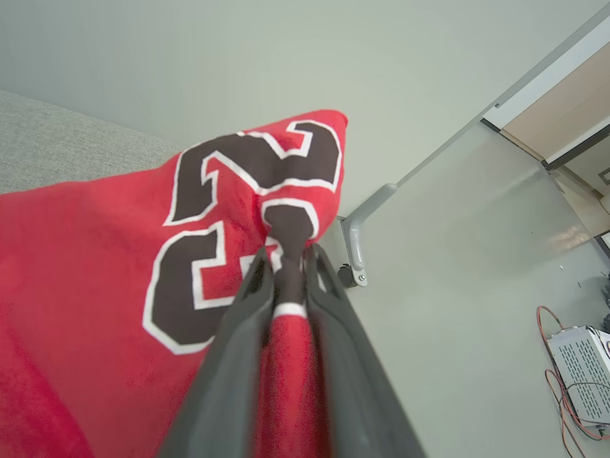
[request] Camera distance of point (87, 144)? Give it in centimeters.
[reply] 24.5 centimeters
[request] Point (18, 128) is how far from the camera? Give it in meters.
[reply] 0.216 meters
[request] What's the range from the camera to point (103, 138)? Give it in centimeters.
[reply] 26.0 centimeters
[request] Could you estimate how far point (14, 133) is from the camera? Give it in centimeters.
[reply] 21.1 centimeters
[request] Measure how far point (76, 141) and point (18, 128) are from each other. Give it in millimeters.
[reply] 40 millimeters
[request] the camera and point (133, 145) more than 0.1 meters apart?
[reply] yes
